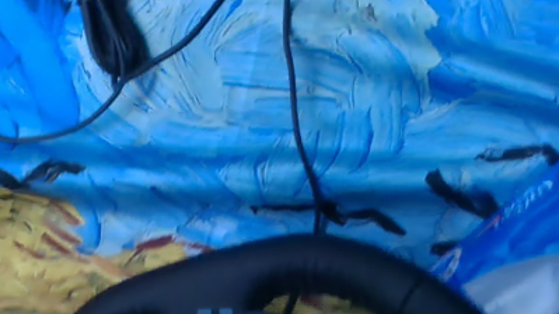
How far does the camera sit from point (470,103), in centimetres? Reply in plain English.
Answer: Looks like 39.4 cm.
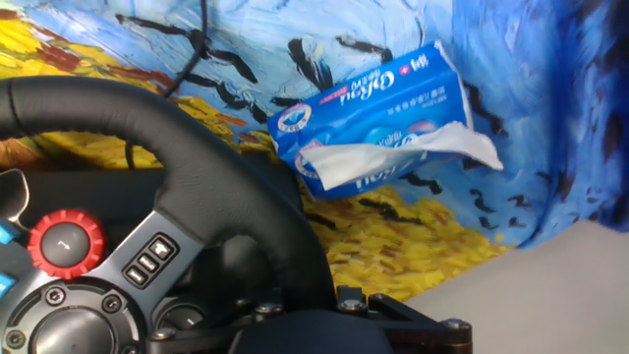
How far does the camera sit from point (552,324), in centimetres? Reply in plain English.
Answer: Looks like 62.5 cm.
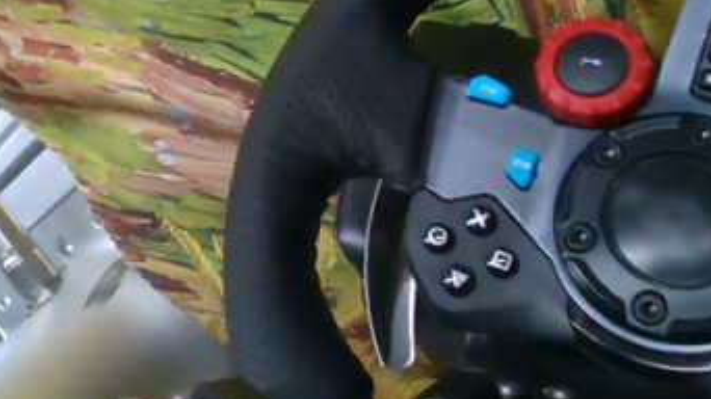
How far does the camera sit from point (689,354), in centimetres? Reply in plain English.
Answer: Looks like 26.3 cm.
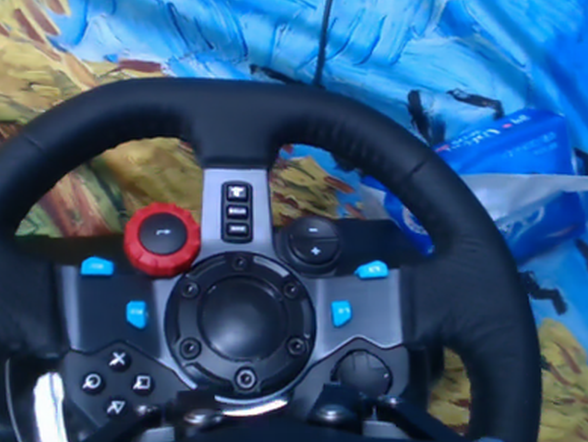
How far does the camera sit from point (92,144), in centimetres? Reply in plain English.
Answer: Looks like 32.7 cm.
